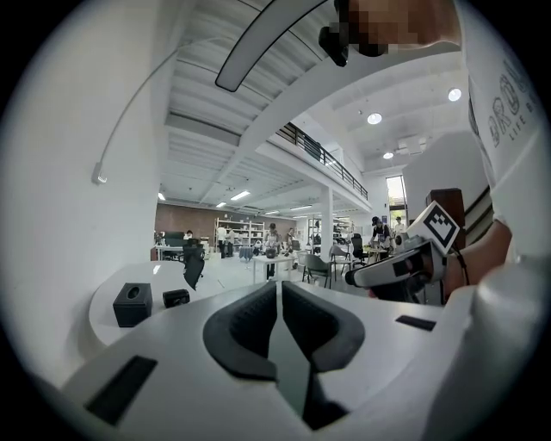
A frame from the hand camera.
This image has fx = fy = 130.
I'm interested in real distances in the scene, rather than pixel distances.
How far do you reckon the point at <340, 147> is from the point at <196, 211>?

Somewhere around 7.18 m.

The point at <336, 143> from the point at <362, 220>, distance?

I'd say 4.52 m.

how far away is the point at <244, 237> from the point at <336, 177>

It comes to 4.64 m.

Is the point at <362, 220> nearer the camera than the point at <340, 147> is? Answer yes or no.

no

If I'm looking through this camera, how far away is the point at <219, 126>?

Depth: 1.57 m.

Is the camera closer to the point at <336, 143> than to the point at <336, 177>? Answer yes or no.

no

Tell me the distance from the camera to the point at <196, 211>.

Close to 5.46 m.

